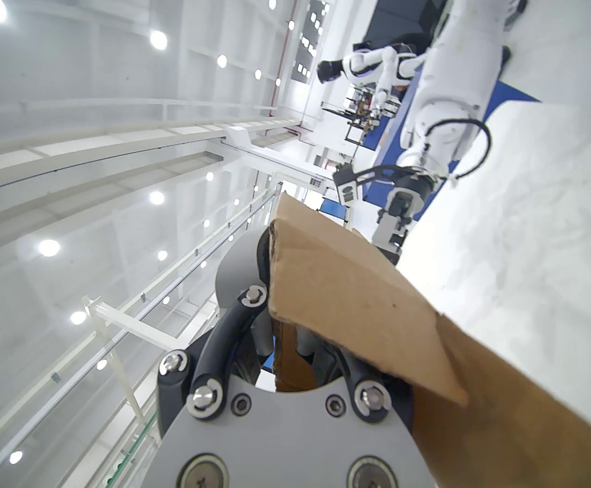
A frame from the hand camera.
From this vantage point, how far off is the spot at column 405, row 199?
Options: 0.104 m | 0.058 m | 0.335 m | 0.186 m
0.335 m
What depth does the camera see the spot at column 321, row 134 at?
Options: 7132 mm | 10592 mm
7132 mm
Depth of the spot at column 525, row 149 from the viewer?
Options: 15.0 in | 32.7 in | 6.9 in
15.0 in
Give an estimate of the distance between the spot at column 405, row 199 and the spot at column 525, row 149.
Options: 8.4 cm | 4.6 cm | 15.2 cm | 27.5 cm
27.5 cm
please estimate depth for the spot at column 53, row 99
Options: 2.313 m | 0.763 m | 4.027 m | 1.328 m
2.313 m
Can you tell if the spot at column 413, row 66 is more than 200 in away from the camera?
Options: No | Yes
No
